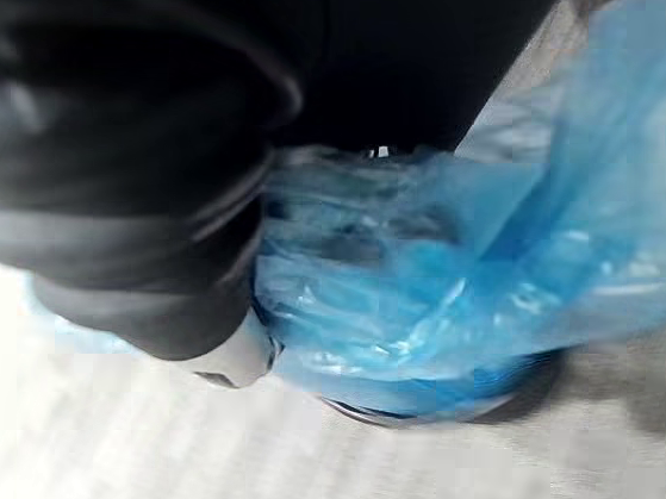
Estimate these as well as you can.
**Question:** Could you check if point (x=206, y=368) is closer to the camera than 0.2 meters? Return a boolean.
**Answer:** true

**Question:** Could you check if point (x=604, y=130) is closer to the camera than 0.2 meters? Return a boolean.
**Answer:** true

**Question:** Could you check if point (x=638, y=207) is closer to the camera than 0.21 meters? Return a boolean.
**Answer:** true

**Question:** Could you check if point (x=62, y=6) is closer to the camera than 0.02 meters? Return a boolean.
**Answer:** false

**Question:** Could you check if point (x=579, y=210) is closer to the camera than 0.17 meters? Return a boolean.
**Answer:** true

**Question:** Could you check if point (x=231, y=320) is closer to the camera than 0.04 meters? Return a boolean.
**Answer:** false

